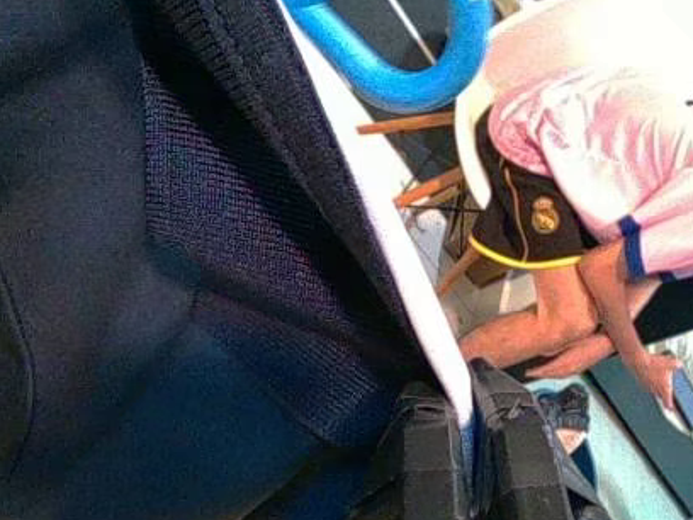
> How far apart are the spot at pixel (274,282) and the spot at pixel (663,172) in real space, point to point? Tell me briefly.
approx 1088 millimeters
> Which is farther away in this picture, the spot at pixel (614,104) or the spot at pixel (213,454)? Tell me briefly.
The spot at pixel (614,104) is the more distant one.
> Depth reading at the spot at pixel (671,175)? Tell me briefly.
I'd estimate 1048 millimeters.
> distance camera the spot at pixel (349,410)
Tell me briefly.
Somewhere near 115 millimeters.
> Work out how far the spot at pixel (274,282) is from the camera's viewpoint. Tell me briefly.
About 109 millimeters from the camera.
